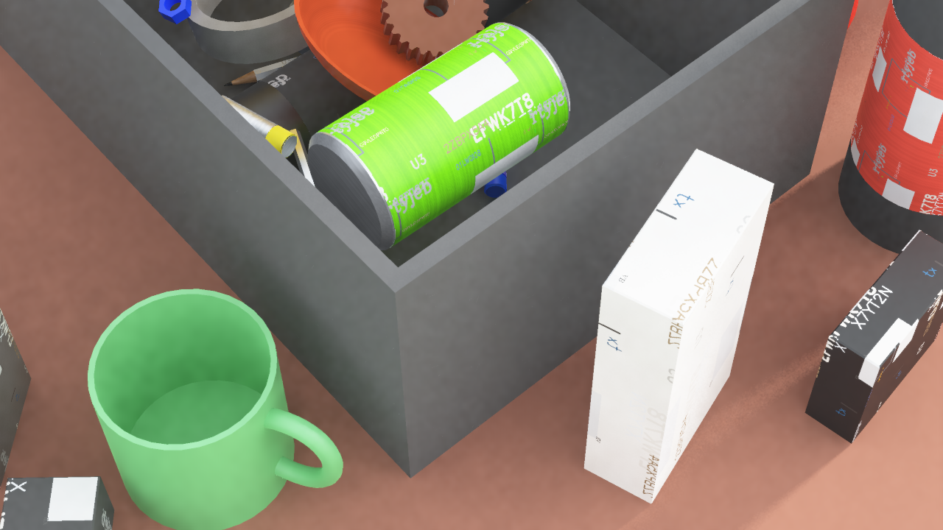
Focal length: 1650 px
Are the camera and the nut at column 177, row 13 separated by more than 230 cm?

Nope

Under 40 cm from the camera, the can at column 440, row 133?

Nope

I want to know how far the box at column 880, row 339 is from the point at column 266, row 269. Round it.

About 31 cm

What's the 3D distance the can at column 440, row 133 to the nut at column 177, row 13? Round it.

About 23 cm

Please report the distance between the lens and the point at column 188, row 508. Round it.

About 80 cm

